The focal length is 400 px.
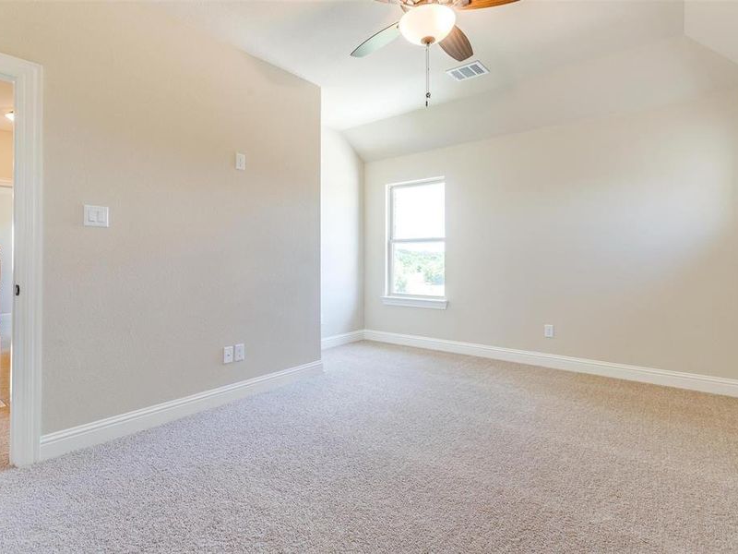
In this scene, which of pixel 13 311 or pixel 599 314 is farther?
pixel 599 314

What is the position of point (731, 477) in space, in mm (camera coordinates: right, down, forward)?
(1794, 994, 1963)

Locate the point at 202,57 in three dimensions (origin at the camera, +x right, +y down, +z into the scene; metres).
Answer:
(-1.18, -1.56, 2.88)

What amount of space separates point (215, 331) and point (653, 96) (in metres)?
4.11

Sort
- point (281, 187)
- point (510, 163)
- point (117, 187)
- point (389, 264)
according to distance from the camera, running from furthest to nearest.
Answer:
point (389, 264), point (510, 163), point (281, 187), point (117, 187)

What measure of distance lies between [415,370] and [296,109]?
8.75ft

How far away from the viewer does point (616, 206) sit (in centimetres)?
370

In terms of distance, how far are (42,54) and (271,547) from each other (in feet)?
8.92

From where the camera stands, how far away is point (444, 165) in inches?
190

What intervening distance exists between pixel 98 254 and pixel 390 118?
340 cm

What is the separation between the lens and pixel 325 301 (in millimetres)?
4985

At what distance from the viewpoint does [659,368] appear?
3.51 metres

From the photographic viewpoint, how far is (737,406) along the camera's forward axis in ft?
9.65

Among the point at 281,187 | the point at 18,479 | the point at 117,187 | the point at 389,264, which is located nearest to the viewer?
the point at 18,479

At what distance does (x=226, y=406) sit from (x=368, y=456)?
4.33ft

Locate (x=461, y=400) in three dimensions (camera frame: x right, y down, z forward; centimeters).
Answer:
(72, 96, 312)

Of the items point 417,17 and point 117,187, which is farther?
point 117,187

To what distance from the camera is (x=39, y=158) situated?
7.13 ft

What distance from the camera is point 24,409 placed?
215 centimetres

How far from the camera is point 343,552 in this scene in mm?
1479

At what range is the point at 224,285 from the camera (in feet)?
10.0

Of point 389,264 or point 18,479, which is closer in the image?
point 18,479

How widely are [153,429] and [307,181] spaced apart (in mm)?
2284
